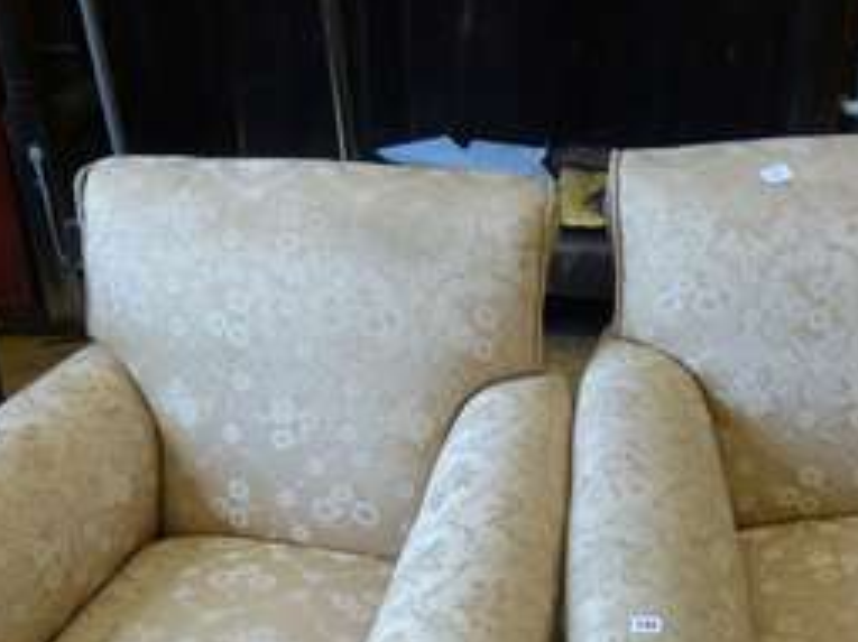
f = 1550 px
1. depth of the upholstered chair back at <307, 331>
It's 1.96 metres away.
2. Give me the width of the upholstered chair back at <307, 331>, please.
Looks like 0.56 metres.
